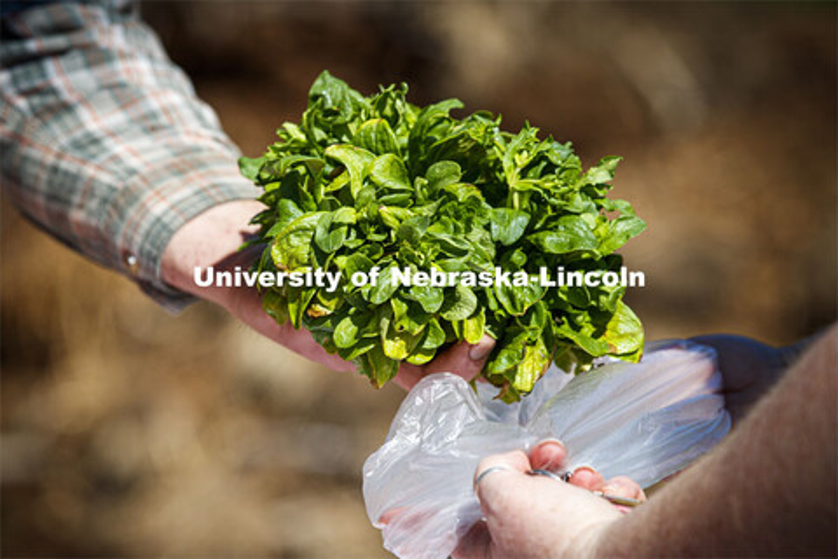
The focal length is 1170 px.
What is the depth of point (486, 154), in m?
0.659
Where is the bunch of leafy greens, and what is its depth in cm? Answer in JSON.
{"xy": [442, 226], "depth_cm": 63.3}
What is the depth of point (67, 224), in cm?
85.6
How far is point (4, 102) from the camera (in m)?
0.837
